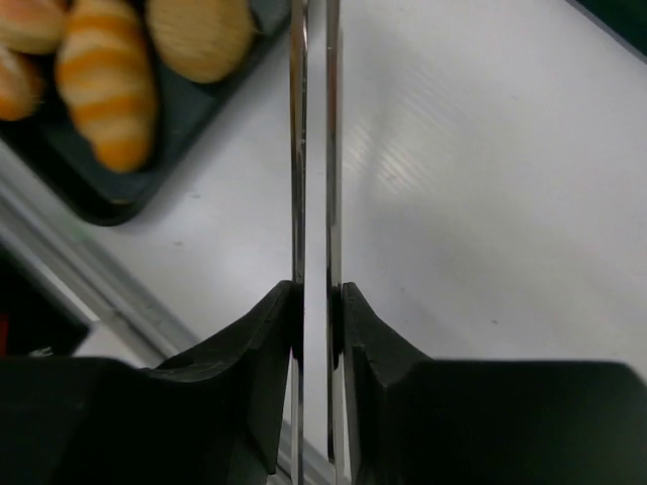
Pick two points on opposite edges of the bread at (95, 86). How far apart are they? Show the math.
Actual size: about 6.0 cm
Edge pixels: (60, 93), (152, 77)
Apparent size = sqrt((152 - 60)^2 + (93 - 77)^2) = 93 px
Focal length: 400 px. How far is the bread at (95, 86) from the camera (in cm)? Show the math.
Distance from the camera = focal length * actual size / apparent size = 400 * 6.0 / 93 = 25.8 cm
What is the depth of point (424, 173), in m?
0.263
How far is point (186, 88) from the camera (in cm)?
28.3
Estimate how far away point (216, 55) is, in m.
0.244
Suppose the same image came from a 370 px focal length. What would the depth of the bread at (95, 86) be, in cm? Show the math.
Distance from the camera = focal length * actual size / apparent size = 370 * 6.0 / 93 = 23.9 cm
